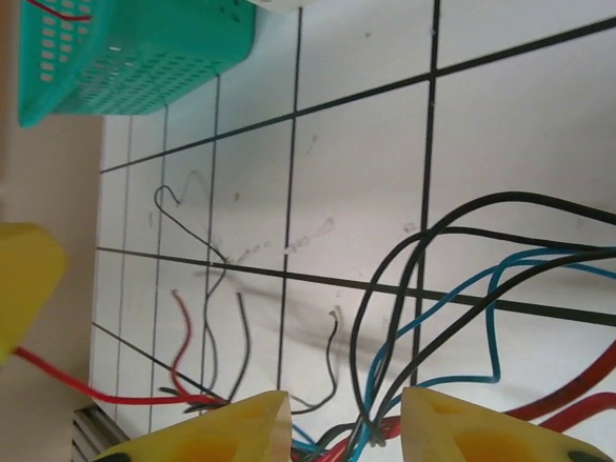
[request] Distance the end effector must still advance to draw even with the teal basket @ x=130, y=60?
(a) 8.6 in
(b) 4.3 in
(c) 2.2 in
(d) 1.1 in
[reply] a
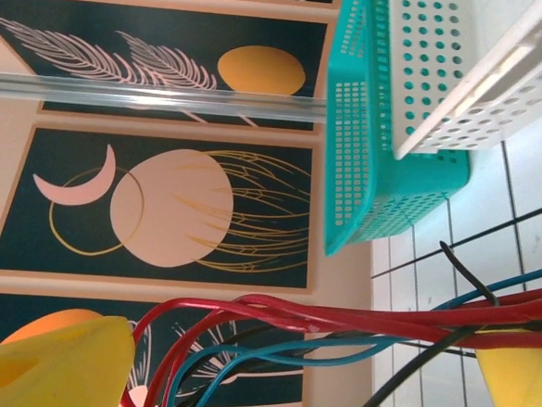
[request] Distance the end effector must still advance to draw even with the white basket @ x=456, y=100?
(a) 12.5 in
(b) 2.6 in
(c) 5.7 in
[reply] c
